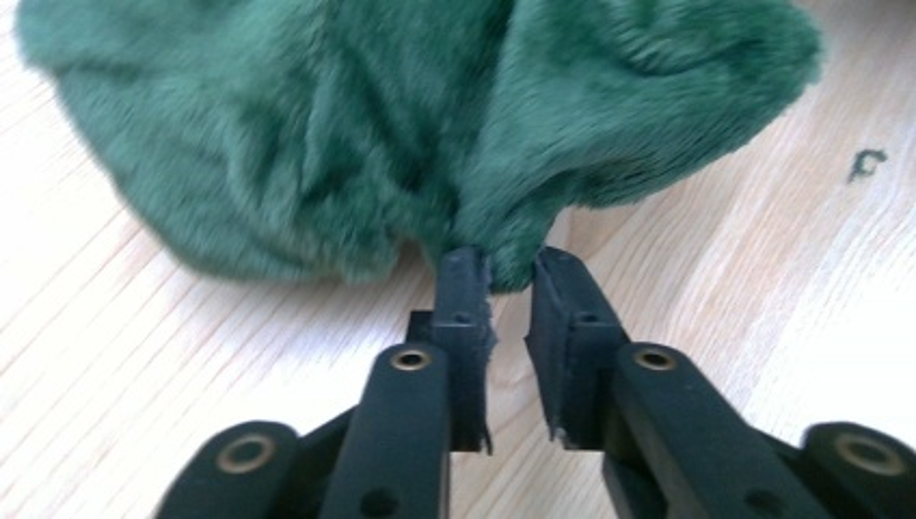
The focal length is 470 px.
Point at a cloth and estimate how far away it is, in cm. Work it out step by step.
Pixel: (314, 132)
Edge pixels: (91, 145), (739, 145)
Apparent span = 739 − 91 = 648 px
Real span ≈ 13.1 cm
Distance = focal length × real span / apparent span = 470 × 13.1 / 648 = 9.5 cm
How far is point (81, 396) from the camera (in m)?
0.136
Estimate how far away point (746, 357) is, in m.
0.136
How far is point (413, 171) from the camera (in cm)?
9.4
